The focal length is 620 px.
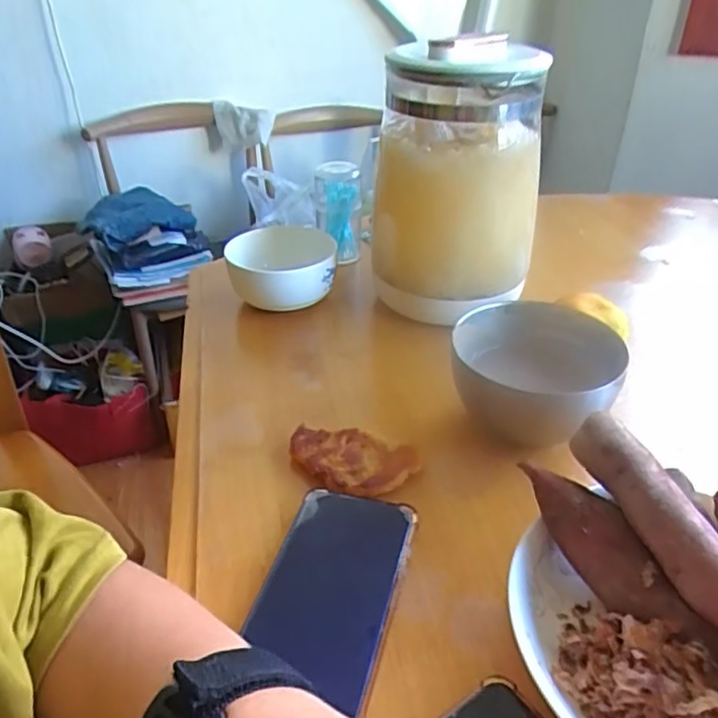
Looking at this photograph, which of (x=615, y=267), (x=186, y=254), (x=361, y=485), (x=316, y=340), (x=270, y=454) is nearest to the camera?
(x=361, y=485)

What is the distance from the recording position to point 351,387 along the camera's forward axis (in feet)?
1.628

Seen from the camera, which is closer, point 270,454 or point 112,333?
point 270,454

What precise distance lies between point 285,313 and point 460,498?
0.277 metres

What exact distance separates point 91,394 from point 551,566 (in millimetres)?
1367

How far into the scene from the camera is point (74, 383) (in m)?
1.515

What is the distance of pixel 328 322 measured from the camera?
598mm

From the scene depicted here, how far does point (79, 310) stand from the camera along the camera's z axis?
1.586 meters

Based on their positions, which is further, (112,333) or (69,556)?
(112,333)

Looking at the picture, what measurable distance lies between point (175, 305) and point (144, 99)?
730 mm

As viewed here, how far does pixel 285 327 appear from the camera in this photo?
1.947 ft

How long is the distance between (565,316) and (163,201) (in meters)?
1.202

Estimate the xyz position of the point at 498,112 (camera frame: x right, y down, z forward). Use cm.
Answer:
(10.6, -18.8, 47.5)

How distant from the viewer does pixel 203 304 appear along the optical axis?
2.061 ft

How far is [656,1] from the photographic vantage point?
4.460 feet

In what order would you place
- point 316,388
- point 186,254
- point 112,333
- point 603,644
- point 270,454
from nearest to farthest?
1. point 603,644
2. point 270,454
3. point 316,388
4. point 186,254
5. point 112,333

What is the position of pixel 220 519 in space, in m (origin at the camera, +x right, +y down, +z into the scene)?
(-0.088, 0.102, 0.396)

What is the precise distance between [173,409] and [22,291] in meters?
0.460

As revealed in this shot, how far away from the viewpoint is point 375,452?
42.2 cm

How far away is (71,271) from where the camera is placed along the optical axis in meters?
1.587

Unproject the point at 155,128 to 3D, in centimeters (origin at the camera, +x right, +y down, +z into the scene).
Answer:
(-47.8, -54.3, 146.2)

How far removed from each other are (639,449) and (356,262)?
0.435 m
